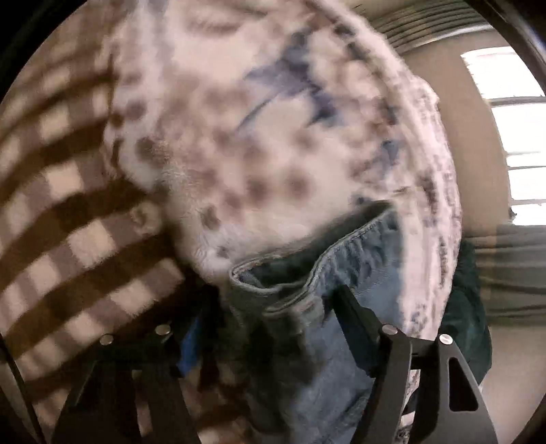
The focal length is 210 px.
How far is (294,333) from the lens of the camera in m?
0.081

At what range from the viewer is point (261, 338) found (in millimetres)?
86

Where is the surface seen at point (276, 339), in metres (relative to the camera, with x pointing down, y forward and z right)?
(0.047, 0.083, 0.001)

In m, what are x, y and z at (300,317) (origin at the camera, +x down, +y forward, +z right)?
(0.034, 0.080, 0.011)

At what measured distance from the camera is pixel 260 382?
0.084 m

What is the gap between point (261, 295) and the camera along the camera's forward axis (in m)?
0.084

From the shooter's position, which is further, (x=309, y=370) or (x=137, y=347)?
(x=309, y=370)

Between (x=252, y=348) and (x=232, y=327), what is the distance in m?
0.014

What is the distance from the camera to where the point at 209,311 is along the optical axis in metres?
0.080

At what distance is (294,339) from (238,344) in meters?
0.028

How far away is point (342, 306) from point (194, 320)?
64 millimetres

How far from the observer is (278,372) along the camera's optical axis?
8.2 centimetres

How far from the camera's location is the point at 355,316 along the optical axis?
76 mm

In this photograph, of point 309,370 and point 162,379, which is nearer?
point 162,379

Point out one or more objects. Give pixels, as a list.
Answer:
- denim [307, 283]

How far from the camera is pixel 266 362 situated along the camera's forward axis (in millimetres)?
84

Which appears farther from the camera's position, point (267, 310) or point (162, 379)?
point (267, 310)
